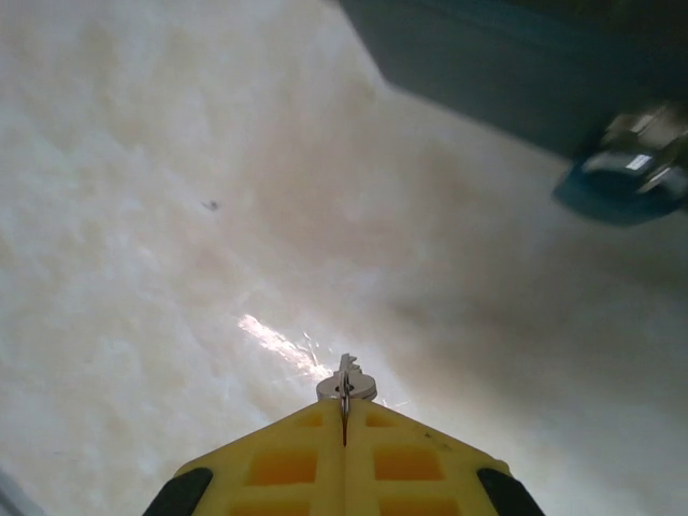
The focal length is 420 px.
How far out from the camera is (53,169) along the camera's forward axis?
19.6cm

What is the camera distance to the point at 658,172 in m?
0.08

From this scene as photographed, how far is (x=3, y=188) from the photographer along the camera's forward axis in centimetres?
20.7

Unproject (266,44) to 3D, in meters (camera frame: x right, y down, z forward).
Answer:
(-0.030, -0.082, 0.159)

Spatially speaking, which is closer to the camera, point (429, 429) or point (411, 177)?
point (429, 429)

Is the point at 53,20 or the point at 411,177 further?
the point at 53,20

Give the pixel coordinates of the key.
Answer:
(345, 385)

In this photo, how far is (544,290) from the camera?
0.13 metres

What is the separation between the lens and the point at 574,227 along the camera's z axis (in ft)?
0.42

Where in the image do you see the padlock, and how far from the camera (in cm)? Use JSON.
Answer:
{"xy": [619, 189], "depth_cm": 9.4}

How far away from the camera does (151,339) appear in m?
0.18

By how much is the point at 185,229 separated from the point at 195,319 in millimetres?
37

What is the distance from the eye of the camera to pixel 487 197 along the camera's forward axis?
0.445 ft

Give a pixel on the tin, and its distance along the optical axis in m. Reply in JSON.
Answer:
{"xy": [505, 65], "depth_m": 0.080}

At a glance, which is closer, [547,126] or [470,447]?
[470,447]

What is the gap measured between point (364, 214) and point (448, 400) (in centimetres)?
6.9

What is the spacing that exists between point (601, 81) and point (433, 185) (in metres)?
0.07

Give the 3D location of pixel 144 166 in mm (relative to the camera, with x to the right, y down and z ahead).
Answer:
(-85, -41, 179)

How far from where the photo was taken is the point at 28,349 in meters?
0.20

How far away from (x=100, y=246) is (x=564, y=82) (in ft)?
0.62
